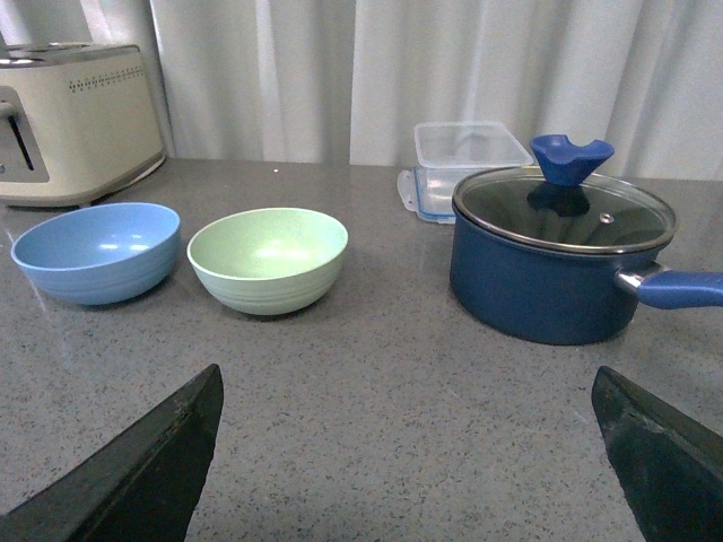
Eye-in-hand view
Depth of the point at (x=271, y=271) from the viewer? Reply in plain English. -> It's roughly 420 mm from the lens.
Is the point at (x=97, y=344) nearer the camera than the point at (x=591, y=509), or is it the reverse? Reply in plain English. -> The point at (x=591, y=509) is closer.
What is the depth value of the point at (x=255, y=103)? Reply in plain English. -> The camera is 716 mm from the point at (x=255, y=103).
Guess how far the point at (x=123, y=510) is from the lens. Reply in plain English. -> About 65 mm.
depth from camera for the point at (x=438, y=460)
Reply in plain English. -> Around 253 mm.
